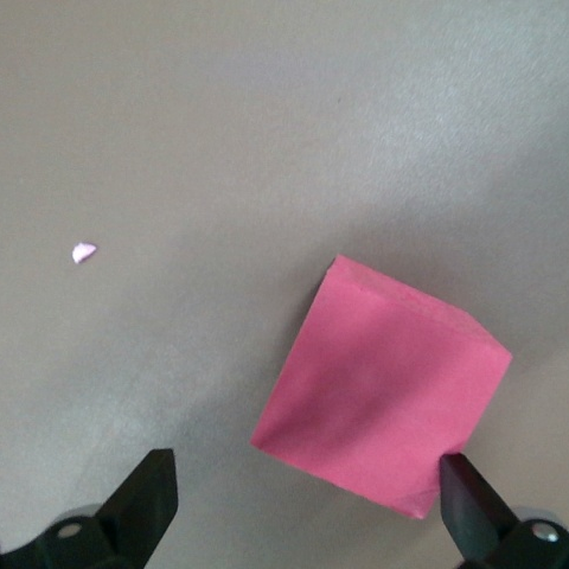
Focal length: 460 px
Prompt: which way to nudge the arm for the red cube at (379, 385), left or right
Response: Right.

